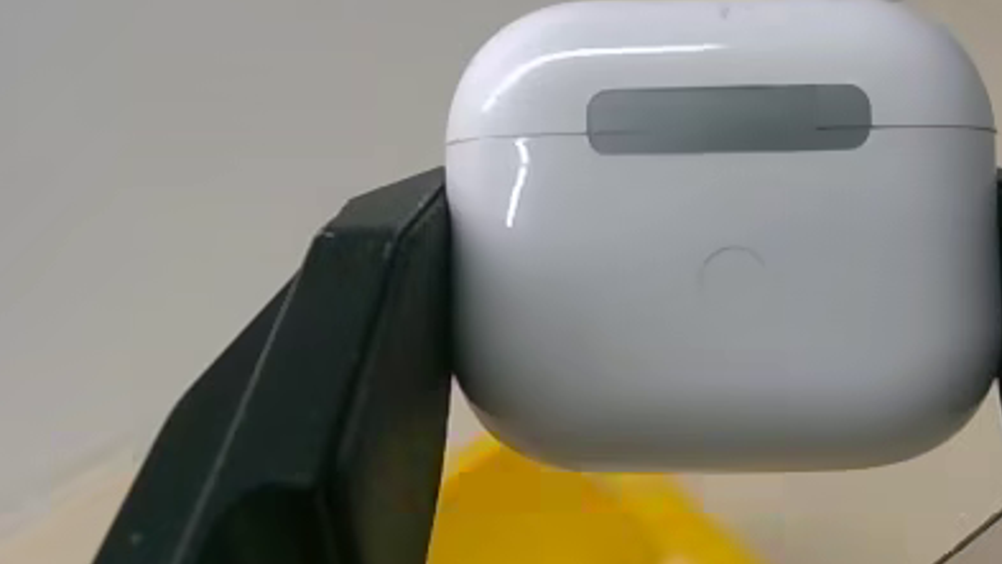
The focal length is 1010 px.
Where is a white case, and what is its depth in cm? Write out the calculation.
Location: (720, 202)
Endpoints: (454, 243), (994, 226)
Apparent span = √((994 − 454)² + (243 − 226)²) = 540 px
Actual span ≈ 4.8 cm
Distance = focal length × actual span / apparent span = 1010 × 4.8 / 540 = 9.0 cm
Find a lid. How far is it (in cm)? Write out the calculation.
Location: (806, 62)
Endpoints: (463, 80), (973, 64)
Apparent span = √((973 − 463)² + (80 − 64)²) = 510 px
Actual span ≈ 4.6 cm
Distance = focal length × actual span / apparent span = 1010 × 4.6 / 510 = 9.1 cm
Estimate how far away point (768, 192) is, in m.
0.087
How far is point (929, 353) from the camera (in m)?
0.084
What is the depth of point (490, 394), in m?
0.089
